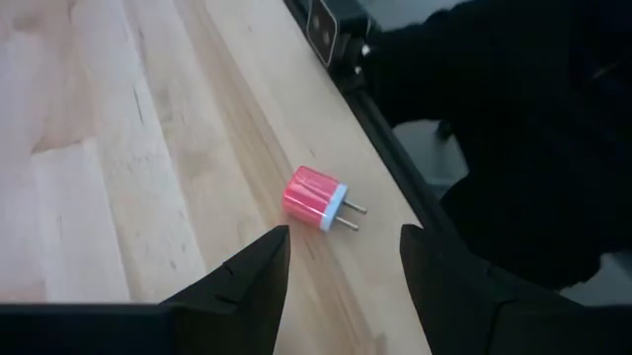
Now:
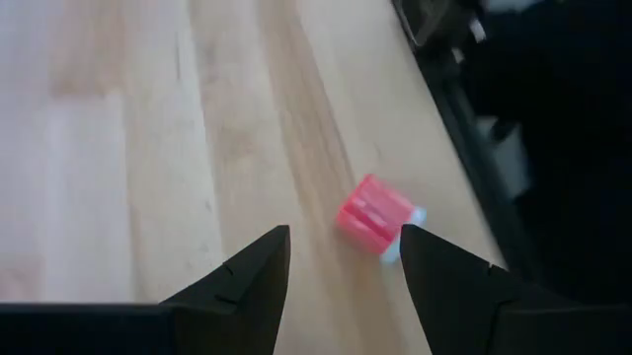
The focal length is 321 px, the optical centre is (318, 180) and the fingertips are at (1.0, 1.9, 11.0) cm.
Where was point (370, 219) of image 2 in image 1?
[307, 197]
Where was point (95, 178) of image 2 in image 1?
[81, 210]
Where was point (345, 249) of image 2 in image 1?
[295, 228]
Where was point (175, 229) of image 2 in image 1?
[156, 238]
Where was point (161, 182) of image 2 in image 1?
[139, 203]
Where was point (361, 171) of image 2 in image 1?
[297, 164]
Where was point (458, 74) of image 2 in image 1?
[365, 85]
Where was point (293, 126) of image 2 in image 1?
[241, 142]
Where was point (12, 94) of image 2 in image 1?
out of view
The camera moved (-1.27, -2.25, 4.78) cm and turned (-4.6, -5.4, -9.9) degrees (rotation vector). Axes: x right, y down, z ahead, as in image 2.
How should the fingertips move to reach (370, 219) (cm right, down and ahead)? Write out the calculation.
In image 1: (307, 197)
Lens distortion: small
With the camera's turn undone = (307, 197) rotated by (4.6, 5.4, 9.9) degrees = (337, 172)
Parallax in y = 172 - 219 = -47 px
Pixels from centre = 172 - 180 = -8 px
Depth = (focal length * move down - pixels from centre * move ahead) / parallax = (321 * (-2.25) - (-8) * 4.78) / (-47) = (-722.25 - (-38.24)) / (-47) = -684.01 / (-47) = 14.6 cm
Right of the camera = (x - centre x) * depth / focal length = (370 - 318) * 14.6 / 321 = 2.4 cm
Down from the camera = (y - centre y) * depth / focal length = (219 - 180) * 14.6 / 321 = 1.8 cm
Offset = (right, down, depth) - fingertips = (2.4, 1.8, 14.6) - (1.0, 1.9, 11.0) = (1.4, -0.1, 3.6) cm
Would the fingertips close on that exact spot? no
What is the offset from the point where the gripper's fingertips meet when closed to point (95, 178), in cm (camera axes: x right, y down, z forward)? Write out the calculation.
In image 1: (81, 210)
Lens distortion: small
With the camera's turn undone = (81, 210) rotated by (4.6, 5.4, 9.9) degrees = (125, 147)
Parallax in y = 147 - 178 = -31 px
Pixels from centre = 147 - 180 = -33 px
Depth = (focal length * move down - pixels from centre * move ahead) / parallax = (321 * (-2.25) - (-33) * 4.78) / (-31) = (-722.25 - (-157.74)) / (-31) = -564.51 / (-31) = 18.2 cm
Right of the camera ≈ -12.9 cm
Down from the camera ≈ -0.1 cm
Offset = (right, down, depth) - fingertips = (-12.9, -0.1, 18.2) - (1.0, 1.9, 11.0) = (-13.9, -2.0, 7.2) cm
Would the fingertips close on that exact spot? no
